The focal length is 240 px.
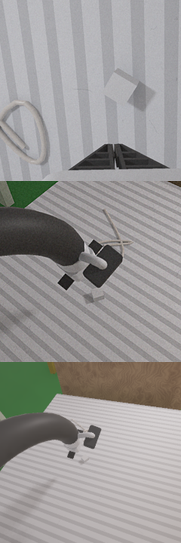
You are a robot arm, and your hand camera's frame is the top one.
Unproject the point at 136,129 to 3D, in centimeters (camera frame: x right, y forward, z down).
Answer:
(4.7, 24.7, 4.0)

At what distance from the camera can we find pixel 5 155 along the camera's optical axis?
314 millimetres

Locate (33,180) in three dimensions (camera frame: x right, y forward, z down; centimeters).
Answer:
(-7.3, 31.2, 11.5)

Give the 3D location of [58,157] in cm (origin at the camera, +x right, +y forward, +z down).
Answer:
(-3.8, 28.9, 8.0)

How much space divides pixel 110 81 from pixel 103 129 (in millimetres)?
63

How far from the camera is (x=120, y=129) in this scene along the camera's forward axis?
0.25 m

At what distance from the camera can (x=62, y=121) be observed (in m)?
0.27

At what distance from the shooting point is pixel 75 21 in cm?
23.3

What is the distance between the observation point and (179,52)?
21.2cm

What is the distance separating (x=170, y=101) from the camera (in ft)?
0.75

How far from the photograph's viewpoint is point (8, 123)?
0.30 metres

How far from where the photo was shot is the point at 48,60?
0.26 metres

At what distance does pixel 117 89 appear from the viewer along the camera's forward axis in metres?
0.22
